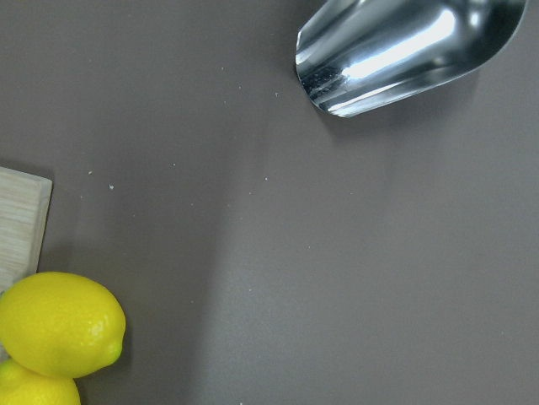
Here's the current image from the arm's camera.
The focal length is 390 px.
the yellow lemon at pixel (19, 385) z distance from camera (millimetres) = 258
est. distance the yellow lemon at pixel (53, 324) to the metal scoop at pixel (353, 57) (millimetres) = 264
